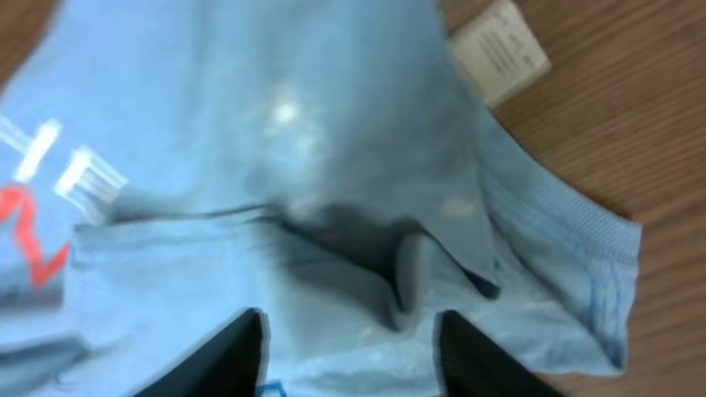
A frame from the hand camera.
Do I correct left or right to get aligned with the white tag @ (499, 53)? right
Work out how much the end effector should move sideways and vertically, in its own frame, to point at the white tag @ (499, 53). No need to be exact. 5 centimeters to the right, then 7 centimeters up
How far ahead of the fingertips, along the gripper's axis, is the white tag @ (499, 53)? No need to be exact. ~6 centimeters
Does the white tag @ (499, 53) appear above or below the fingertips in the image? above
